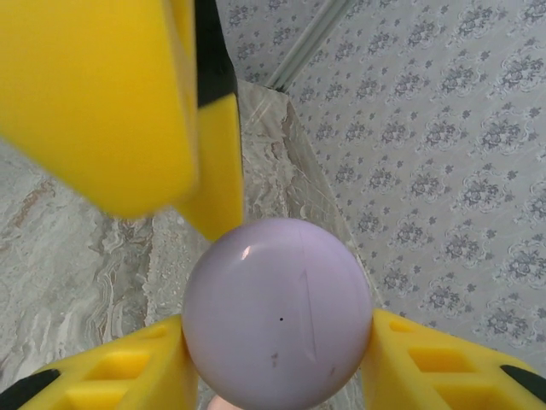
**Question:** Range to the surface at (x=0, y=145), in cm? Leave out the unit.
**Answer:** 36.1

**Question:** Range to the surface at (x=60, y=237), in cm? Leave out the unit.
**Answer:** 34.7

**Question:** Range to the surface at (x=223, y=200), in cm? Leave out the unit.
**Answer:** 11.8

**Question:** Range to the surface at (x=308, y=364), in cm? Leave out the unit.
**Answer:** 7.5

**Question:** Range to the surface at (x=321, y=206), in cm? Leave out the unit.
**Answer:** 64.6

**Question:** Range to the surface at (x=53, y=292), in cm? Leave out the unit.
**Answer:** 31.7

